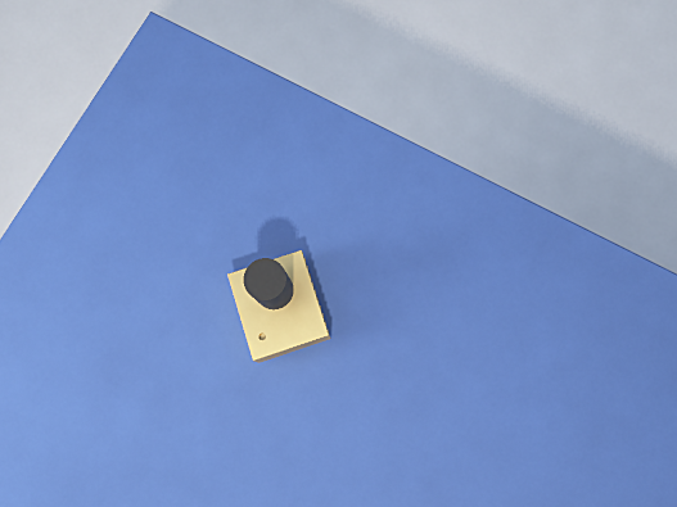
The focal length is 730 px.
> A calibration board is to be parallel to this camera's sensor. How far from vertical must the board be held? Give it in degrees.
79
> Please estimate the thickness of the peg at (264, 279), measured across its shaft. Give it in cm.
3.5
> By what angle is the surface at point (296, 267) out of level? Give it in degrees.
0
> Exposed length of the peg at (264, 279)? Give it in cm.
6.3
